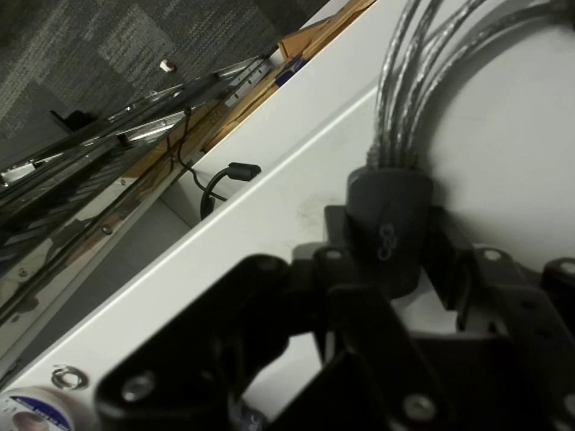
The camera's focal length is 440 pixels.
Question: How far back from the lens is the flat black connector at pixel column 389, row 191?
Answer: About 14.7 cm.

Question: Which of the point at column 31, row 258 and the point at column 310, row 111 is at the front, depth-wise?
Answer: The point at column 31, row 258.

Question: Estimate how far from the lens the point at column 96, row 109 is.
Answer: About 159.6 cm.

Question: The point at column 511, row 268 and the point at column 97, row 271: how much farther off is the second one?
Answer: About 25.0 cm.

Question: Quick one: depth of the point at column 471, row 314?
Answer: About 11.9 cm.

